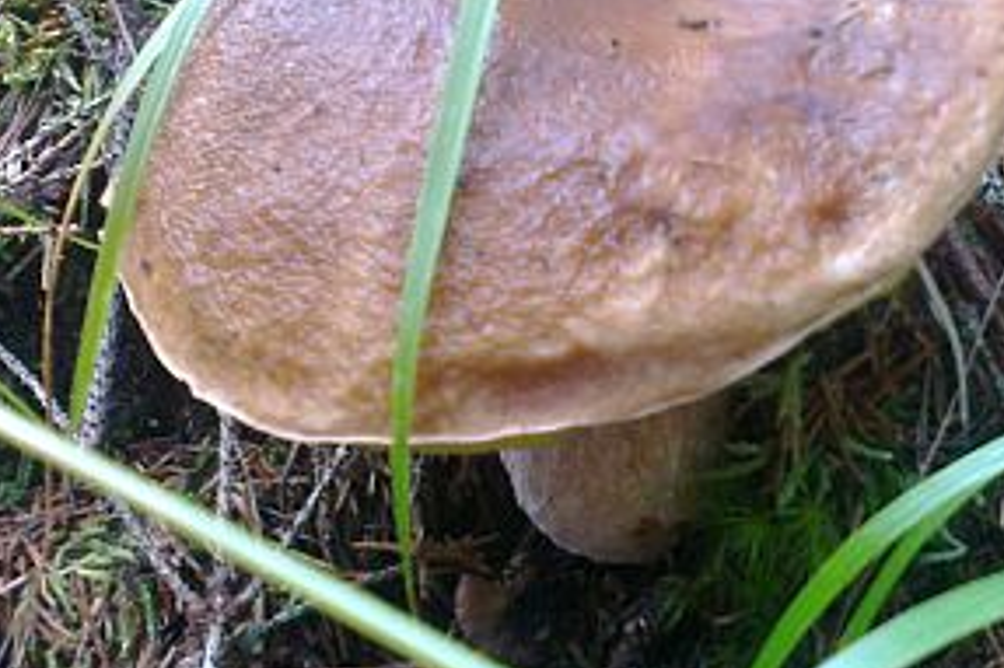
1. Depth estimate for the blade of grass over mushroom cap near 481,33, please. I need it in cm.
around 24.2cm
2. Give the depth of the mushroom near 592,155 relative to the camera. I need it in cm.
around 25.0cm
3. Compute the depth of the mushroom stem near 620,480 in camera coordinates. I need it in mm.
around 308mm
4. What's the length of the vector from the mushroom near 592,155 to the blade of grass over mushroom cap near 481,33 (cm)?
around 2.3cm
